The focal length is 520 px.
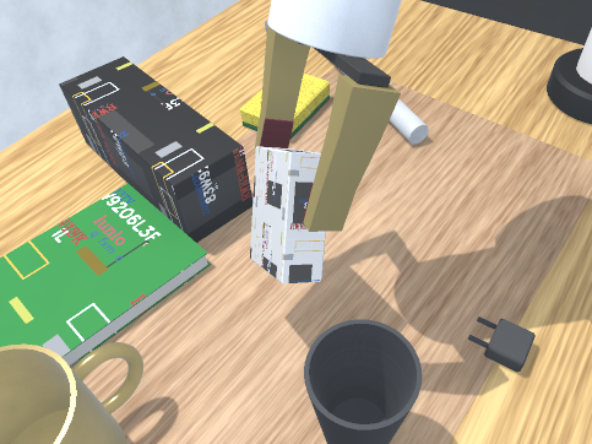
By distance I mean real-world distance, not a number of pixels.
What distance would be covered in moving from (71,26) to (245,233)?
413 mm

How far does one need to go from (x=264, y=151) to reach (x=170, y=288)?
16.2 cm

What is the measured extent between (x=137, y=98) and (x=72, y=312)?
0.210 metres

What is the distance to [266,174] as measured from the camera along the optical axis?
1.167 ft

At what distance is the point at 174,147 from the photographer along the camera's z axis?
18.11 inches

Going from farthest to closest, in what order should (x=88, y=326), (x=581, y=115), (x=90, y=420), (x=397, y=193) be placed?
(x=581, y=115)
(x=397, y=193)
(x=88, y=326)
(x=90, y=420)

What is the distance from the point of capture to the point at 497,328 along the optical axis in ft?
1.284

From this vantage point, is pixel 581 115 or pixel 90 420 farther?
pixel 581 115

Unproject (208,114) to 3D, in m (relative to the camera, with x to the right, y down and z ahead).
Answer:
(-0.101, -0.125, 0.617)

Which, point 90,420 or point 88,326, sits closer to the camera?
point 90,420

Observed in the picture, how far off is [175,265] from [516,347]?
0.282m

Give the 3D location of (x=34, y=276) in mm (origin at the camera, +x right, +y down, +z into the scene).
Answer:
(-217, 46, 450)

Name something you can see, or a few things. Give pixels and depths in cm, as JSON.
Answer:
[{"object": "cup", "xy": [362, 386], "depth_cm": 36.4}, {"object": "box", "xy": [161, 146], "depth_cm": 46.2}, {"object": "book", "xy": [75, 281], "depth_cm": 44.4}]

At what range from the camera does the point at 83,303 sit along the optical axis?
16.89 inches

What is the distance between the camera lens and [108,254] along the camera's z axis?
0.462 m

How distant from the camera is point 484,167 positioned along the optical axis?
53.4 cm

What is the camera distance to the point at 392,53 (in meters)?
0.687

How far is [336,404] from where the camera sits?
370 mm
